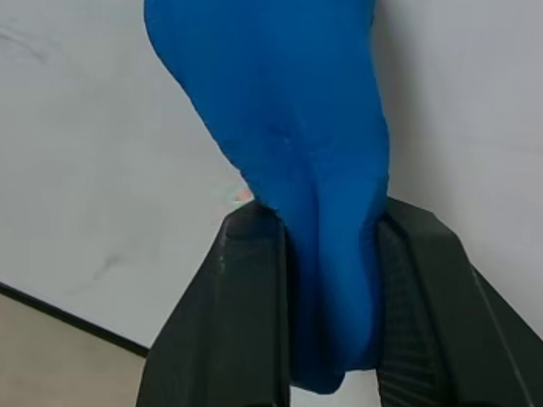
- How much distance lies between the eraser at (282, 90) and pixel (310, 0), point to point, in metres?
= 0.014
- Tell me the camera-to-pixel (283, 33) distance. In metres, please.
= 0.090
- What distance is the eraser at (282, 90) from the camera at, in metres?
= 0.091
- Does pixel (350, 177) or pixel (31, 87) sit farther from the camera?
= pixel (31, 87)
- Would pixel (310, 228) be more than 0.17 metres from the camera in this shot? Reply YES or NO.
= NO.
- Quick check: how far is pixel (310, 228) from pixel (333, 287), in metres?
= 0.009
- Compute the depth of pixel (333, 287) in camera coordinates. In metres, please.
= 0.086
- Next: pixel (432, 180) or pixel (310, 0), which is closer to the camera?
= pixel (310, 0)
